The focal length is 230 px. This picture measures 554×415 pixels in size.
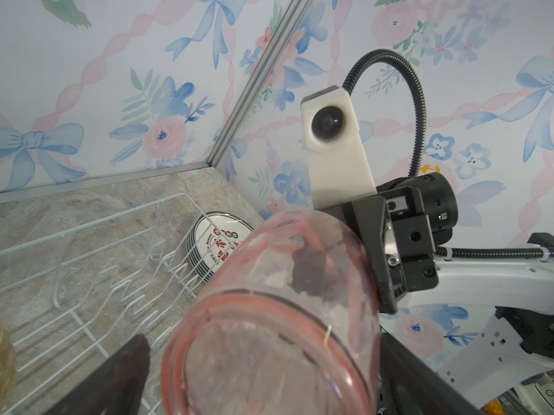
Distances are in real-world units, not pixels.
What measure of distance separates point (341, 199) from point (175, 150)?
23.62 inches

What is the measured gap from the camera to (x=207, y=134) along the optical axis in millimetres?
726

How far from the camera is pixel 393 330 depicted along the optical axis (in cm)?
76.7

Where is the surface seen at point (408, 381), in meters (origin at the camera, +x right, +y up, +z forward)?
(0.041, -0.052, 0.075)

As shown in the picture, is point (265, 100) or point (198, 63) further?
point (265, 100)

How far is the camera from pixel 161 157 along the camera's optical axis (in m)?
0.617

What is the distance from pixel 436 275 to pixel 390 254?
1.49 inches

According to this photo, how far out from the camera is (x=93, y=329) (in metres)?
0.293

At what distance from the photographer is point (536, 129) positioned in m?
0.533

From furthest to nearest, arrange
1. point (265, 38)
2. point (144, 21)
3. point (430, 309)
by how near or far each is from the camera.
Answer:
point (430, 309) > point (265, 38) > point (144, 21)

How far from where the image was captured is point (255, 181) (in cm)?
81.3

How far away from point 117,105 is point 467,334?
102.3 cm

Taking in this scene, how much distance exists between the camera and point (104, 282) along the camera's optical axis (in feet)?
1.113

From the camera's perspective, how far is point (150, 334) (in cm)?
33.3

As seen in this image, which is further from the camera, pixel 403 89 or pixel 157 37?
pixel 403 89

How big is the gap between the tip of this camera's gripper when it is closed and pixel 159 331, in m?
0.331

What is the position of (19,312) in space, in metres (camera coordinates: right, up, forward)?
(-0.312, -0.119, 0.259)

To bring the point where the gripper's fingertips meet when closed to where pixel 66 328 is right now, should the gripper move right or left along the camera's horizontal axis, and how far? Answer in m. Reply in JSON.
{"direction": "left", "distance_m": 0.263}

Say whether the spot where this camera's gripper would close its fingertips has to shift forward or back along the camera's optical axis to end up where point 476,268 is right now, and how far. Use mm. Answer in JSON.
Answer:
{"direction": "forward", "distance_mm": 180}

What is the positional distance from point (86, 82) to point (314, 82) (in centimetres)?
53.6

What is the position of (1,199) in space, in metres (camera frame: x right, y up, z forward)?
(-0.423, 0.012, 0.329)

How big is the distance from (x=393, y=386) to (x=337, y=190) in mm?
115

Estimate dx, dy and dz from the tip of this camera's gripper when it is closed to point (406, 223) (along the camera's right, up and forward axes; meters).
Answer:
(0.100, 0.042, 0.083)

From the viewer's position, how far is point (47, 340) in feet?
0.848

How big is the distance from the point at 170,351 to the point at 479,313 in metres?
0.873

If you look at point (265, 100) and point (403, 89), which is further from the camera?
point (265, 100)

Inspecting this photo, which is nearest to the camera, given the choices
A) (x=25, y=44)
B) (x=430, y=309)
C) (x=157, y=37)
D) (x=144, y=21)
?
(x=25, y=44)
